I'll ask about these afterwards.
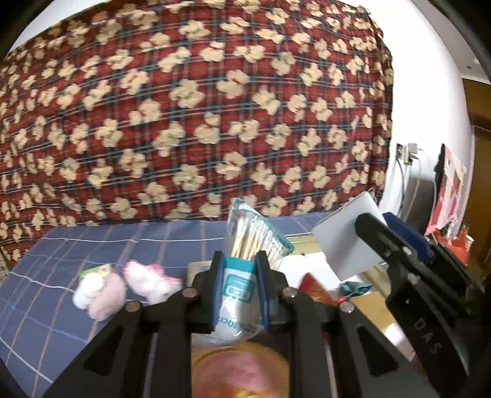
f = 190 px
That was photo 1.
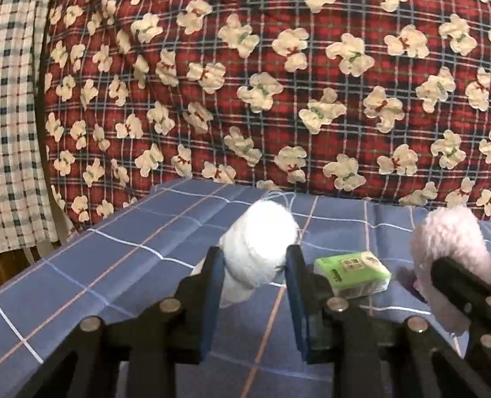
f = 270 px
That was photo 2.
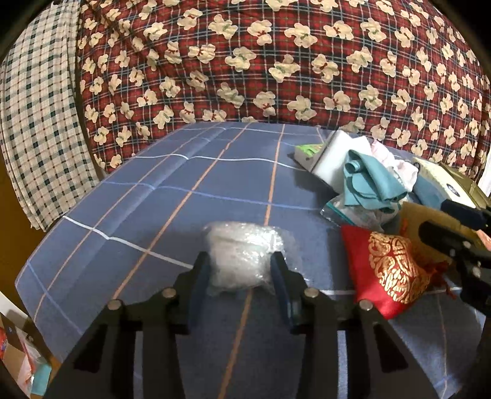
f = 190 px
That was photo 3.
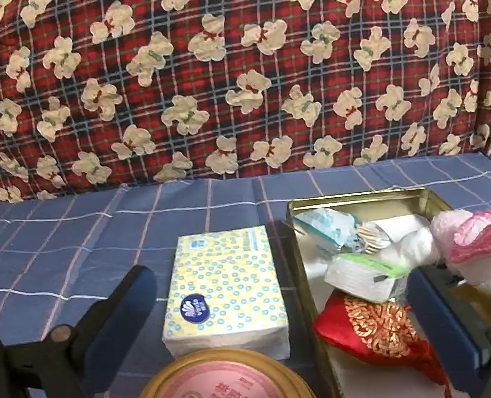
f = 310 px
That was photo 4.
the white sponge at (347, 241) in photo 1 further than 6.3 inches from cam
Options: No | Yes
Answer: No
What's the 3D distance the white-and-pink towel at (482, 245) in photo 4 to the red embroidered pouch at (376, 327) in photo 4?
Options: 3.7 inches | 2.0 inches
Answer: 3.7 inches
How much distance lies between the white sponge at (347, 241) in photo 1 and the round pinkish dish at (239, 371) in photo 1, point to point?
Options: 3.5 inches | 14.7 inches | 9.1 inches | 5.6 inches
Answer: 5.6 inches
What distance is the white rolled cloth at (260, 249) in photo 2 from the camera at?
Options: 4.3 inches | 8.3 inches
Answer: 4.3 inches
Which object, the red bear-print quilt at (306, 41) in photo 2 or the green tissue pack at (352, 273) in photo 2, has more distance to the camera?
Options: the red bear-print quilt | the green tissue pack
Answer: the red bear-print quilt
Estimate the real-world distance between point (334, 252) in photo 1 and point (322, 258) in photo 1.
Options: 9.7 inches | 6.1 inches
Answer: 9.7 inches
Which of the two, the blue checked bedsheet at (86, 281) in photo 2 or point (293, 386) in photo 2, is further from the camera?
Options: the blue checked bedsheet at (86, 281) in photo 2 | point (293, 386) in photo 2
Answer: the blue checked bedsheet at (86, 281) in photo 2
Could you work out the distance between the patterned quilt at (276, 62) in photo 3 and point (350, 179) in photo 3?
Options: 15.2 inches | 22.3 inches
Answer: 15.2 inches
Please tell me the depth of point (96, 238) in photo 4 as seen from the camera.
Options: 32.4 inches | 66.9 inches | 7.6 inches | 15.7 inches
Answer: 15.7 inches
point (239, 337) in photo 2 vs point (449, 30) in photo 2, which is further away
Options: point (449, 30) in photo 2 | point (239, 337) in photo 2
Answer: point (449, 30) in photo 2
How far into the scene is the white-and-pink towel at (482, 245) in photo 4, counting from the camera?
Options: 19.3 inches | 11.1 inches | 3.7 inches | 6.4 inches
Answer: 6.4 inches
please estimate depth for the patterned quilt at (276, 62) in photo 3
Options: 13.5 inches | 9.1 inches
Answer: 13.5 inches
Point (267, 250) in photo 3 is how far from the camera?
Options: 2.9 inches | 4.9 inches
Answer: 4.9 inches
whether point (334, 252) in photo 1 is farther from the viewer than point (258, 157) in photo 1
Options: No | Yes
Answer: No
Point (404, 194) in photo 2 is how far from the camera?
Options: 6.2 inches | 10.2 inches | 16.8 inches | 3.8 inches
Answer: 16.8 inches
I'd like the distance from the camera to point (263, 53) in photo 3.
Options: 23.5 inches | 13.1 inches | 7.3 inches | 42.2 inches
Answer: 13.1 inches
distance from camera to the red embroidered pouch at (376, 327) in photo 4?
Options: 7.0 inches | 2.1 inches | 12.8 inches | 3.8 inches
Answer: 7.0 inches
